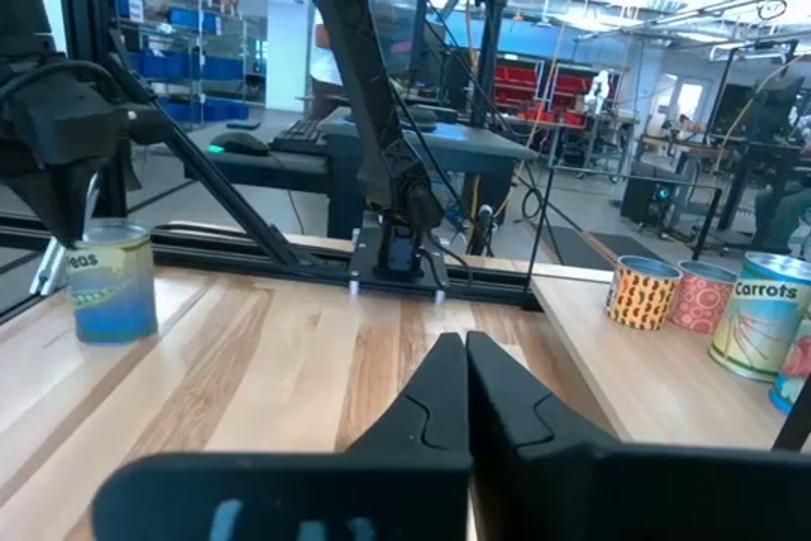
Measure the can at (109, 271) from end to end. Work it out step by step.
Real size ≈ 11.2 cm
Edges: (106, 219), (115, 343)
Apparent size = √((115 − 106)² + (343 − 219)²) = 124 px
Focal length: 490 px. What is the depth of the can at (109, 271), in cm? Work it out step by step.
Distance = focal length × real size / apparent size = 490 × 11.2 / 124 = 44.3 cm
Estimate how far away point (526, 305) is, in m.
0.62
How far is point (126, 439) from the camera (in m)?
0.33
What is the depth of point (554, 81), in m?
3.76
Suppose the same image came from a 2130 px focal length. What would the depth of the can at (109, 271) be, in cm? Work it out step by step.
Distance = focal length × real size / apparent size = 2130 × 11.2 / 124 = 192.4 cm
